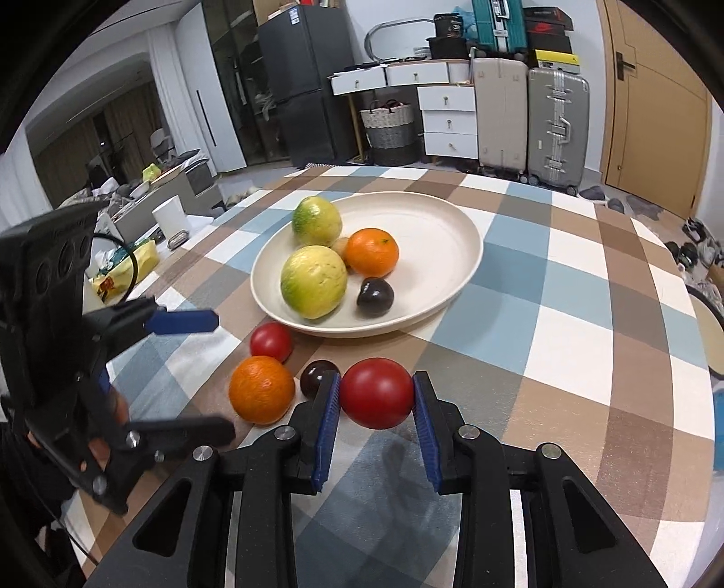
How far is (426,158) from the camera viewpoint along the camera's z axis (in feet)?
6.140

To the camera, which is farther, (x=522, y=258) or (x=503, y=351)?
(x=522, y=258)

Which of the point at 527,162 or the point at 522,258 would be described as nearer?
the point at 522,258

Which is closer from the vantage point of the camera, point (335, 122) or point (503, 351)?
point (503, 351)

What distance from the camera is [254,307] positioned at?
23.9 cm

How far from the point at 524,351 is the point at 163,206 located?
0.887 meters

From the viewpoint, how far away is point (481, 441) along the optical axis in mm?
72

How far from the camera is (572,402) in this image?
13.2 centimetres

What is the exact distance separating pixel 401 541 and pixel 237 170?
4.034 m

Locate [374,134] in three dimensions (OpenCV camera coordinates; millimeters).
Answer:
(-3, -1362, 1808)

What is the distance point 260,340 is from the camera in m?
0.171

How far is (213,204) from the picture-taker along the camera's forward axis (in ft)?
5.106

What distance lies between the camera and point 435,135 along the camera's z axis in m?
1.581

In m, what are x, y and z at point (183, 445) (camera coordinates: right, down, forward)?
(-0.081, 0.057, 0.088)

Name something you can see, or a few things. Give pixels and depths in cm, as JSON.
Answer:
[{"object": "red tomato", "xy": [377, 392], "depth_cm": 10.8}]

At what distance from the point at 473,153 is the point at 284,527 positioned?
198.6cm

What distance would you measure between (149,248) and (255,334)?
0.667m

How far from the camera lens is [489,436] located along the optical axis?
2.90 inches
